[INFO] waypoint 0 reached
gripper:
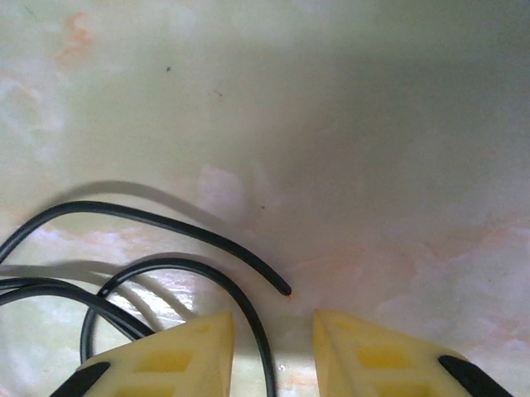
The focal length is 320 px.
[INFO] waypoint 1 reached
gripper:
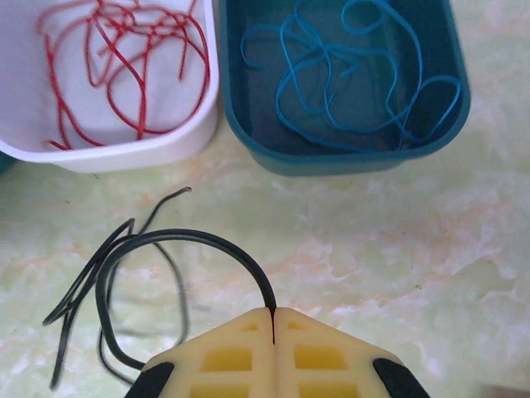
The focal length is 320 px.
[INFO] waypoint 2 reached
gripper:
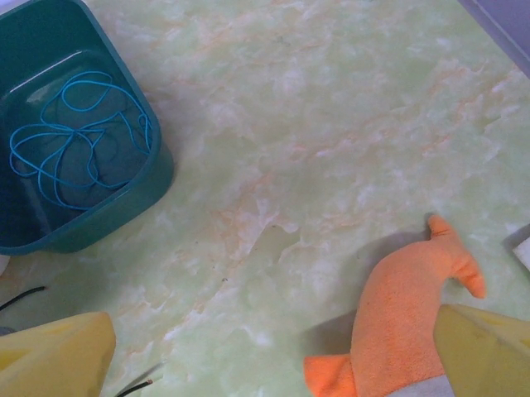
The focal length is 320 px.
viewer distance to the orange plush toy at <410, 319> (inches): 7.7
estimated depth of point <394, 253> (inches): 9.6
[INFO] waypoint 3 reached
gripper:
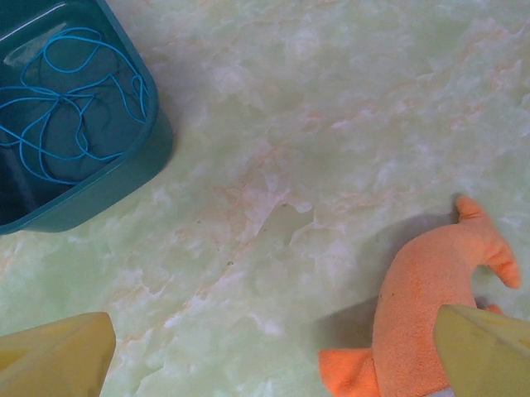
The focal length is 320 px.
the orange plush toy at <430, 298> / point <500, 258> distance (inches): 2.8
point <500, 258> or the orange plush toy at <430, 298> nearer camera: orange plush toy at <430, 298>
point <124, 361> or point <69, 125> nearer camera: point <124, 361>
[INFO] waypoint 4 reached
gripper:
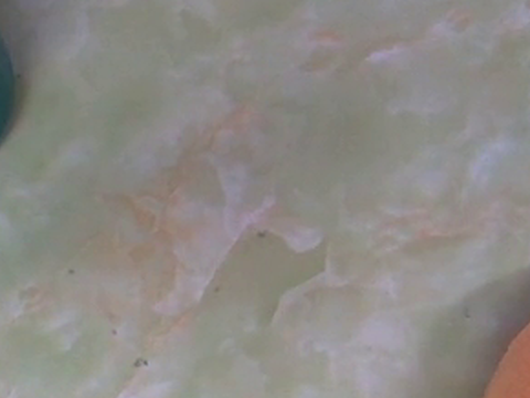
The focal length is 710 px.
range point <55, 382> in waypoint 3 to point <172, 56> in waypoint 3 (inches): 11.5
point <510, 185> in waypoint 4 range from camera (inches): 10.1
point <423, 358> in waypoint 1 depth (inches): 9.2
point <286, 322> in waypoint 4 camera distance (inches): 9.7
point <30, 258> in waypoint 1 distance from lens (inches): 10.0
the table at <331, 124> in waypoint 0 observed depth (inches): 3.3
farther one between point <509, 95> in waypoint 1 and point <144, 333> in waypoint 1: point <509, 95> in waypoint 1
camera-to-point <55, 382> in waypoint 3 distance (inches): 2.8
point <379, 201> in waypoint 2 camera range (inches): 11.0
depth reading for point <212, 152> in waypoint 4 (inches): 10.4
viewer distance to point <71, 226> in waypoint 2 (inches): 9.1
